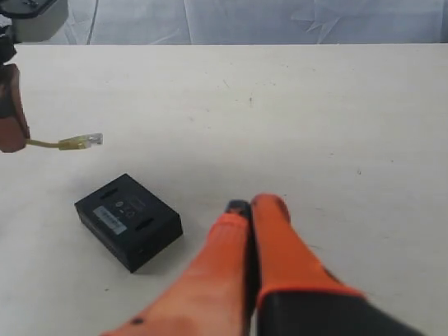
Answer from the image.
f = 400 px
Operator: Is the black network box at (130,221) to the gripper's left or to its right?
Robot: left
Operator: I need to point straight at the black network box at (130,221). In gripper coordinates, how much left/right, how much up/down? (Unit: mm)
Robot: left: 98, then down: 124
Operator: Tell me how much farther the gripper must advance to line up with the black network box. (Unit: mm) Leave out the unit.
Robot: 191
